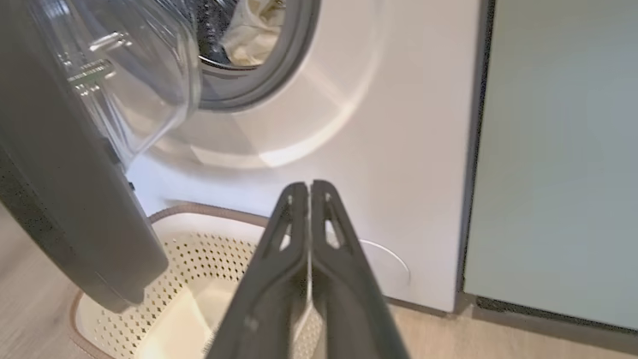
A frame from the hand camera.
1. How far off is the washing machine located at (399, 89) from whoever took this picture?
14.3 inches.
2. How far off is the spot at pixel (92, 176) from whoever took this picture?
7.0 inches.
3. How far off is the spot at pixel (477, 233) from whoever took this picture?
17.6 inches.
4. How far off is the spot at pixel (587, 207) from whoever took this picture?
14.9 inches.
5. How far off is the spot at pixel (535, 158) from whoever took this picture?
14.3 inches.
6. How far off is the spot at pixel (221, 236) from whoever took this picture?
24.4 inches.
